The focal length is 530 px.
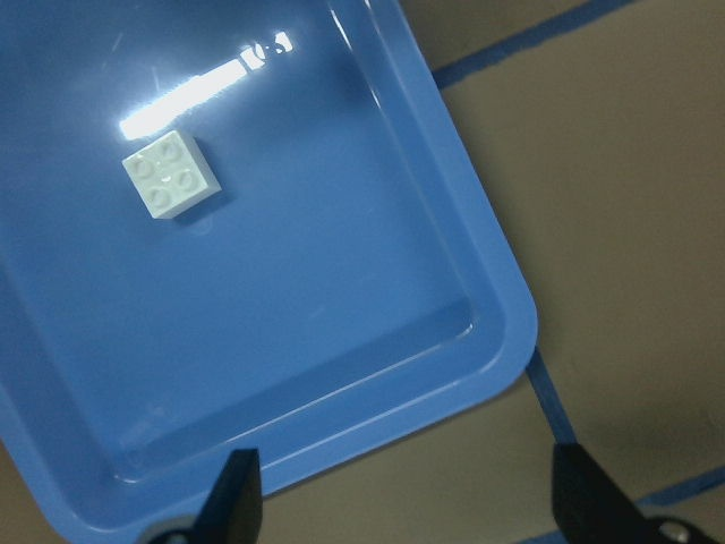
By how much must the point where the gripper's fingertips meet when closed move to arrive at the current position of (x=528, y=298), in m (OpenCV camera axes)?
(0.061, -0.046, 0.074)

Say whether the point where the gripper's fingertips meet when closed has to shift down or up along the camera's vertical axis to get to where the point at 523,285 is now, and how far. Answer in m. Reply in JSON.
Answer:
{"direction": "up", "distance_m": 0.052}

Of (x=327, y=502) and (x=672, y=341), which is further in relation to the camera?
(x=327, y=502)

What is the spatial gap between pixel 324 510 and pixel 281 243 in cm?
14.6

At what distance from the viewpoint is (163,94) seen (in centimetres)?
26.5

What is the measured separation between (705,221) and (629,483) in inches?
5.39

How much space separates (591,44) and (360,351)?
7.32 inches

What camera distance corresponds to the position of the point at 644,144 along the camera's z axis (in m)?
0.251

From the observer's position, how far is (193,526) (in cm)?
11.3

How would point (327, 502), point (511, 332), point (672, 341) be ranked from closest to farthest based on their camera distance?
point (511, 332) < point (672, 341) < point (327, 502)

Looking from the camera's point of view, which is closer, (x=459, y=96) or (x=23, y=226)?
(x=459, y=96)

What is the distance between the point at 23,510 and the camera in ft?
0.980

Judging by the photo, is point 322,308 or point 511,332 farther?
point 322,308

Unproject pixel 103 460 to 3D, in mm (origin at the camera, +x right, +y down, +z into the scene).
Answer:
(-143, 103, 288)

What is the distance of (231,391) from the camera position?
0.918 ft

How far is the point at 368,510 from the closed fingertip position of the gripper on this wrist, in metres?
0.141

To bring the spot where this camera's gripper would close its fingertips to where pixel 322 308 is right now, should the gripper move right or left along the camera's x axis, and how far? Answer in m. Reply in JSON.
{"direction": "left", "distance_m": 0.034}

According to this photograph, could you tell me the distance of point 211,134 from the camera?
0.266 m

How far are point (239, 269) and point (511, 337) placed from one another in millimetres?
139

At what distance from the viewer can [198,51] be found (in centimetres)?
26.1

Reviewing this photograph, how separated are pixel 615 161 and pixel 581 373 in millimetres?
106

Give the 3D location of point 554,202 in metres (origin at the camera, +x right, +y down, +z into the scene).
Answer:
(0.093, -0.034, 0.257)

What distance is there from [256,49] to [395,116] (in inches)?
3.02

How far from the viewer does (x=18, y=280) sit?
28.2 cm

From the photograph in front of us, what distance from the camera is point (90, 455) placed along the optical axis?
0.284 metres

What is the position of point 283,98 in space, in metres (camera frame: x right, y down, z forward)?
(-0.040, -0.086, 0.261)

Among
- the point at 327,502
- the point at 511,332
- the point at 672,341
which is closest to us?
the point at 511,332
